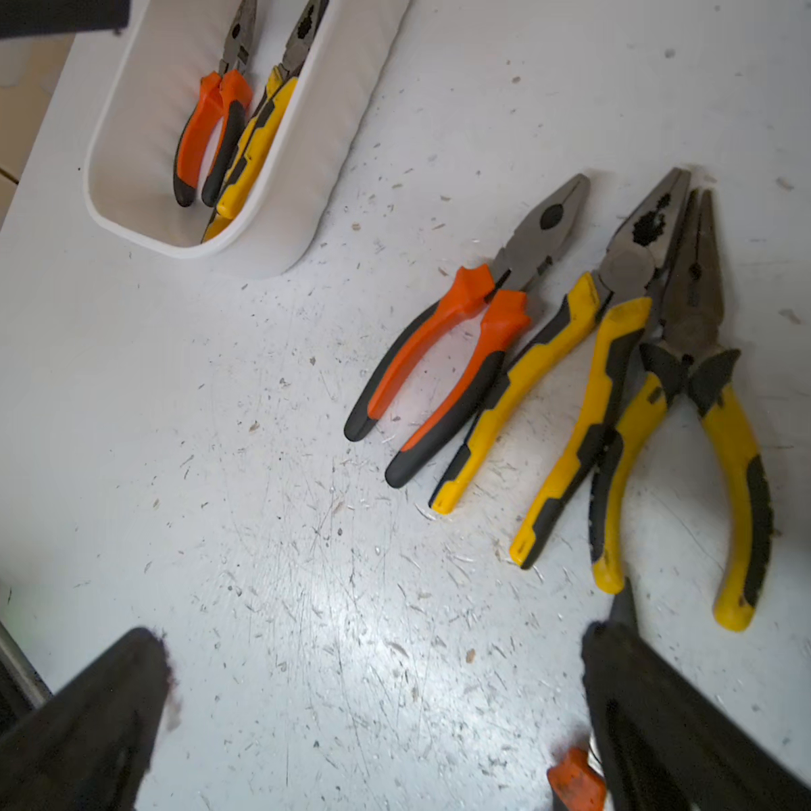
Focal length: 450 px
<question>If you swept your gaze across the photo from one side edge to the other, which edge, right or left, should you start from to reach the yellow-and-black plier at pixel <610, 299> as early as possible?</question>
<answer>right</answer>
<question>To hide the yellow-and-black plier at pixel <610, 299>, which half of the photo should you cover, the right or left?</question>
<answer>right</answer>
